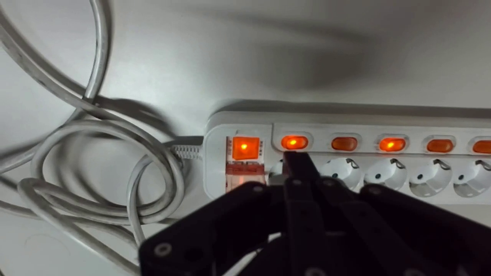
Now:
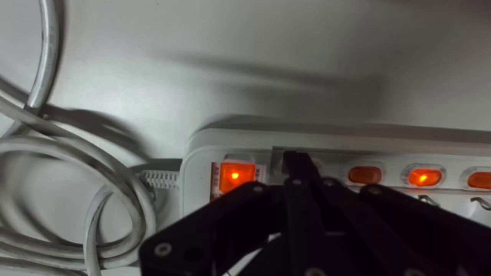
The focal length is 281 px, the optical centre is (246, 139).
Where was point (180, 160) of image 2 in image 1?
[201, 136]
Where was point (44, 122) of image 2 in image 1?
[98, 109]
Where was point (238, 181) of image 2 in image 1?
[247, 151]
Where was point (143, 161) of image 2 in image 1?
[171, 139]
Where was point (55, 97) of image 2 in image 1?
[104, 89]
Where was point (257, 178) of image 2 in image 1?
[261, 148]
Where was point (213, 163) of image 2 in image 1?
[227, 137]
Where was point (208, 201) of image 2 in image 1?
[224, 166]
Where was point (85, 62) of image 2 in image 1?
[126, 61]
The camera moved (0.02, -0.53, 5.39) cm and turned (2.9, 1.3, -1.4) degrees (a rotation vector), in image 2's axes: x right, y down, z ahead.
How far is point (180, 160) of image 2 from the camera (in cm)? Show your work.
Match in image 1: (201, 136)
Lens distortion: small
With the camera's turn undone = (201, 136) rotated by (-2.9, -1.3, 1.4) degrees = (194, 149)
Parallax in x = 194 - 180 = 14 px
Pixels from centre = 194 - 246 = -52 px
Depth = (focal length · move right - pixels from centre · move ahead) / parallax = (281 · 0.02 - (-52) · 5.39) / 14 = (5.62 - (-280.28)) / 14 = 285.9 / 14 = 20.4 cm
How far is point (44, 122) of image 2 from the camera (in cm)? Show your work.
Match in image 1: (98, 109)
Lens distortion: small
With the camera's turn undone = (98, 109) rotated by (-2.9, -1.3, 1.4) degrees = (91, 119)
Parallax in x = 91 - 44 = 47 px
Pixels from centre = 91 - 246 = -155 px
Depth = (focal length · move right - pixels from centre · move ahead) / parallax = (281 · 0.02 - (-155) · 5.39) / 47 = (5.62 - (-835.45)) / 47 = 841.07 / 47 = 17.9 cm
